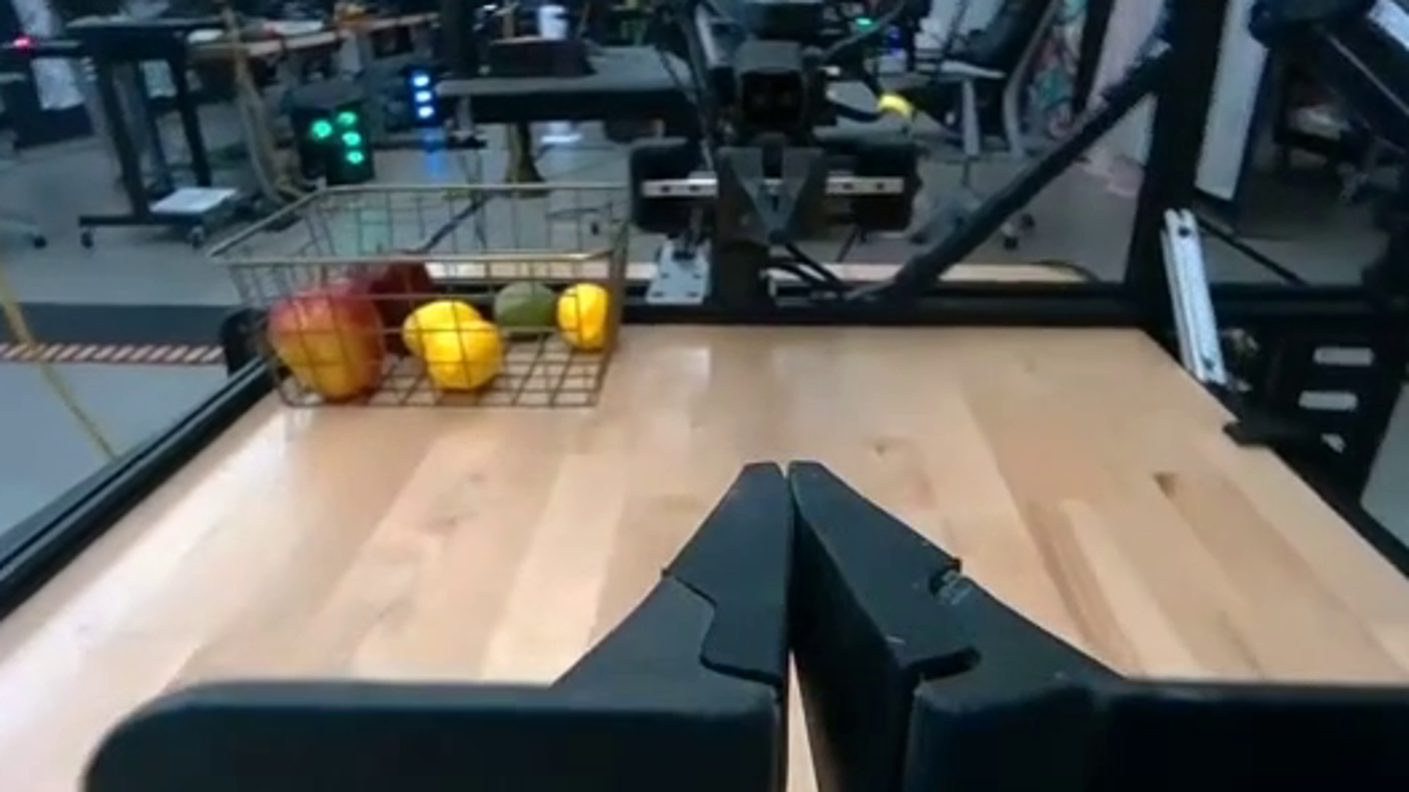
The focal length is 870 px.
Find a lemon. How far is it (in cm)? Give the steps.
Location: (463, 349)
Opposite edges: (423, 354), (501, 354)
Apparent size = 501 - 423 = 78 px
Physical size: about 5.7 cm
Depth = focal length * physical size / apparent size = 870 * 5.7 / 78 = 63.6 cm
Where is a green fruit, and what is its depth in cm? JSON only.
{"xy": [522, 309], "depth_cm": 74.9}
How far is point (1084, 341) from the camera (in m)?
0.746
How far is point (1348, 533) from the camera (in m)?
0.486
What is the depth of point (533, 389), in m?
0.677
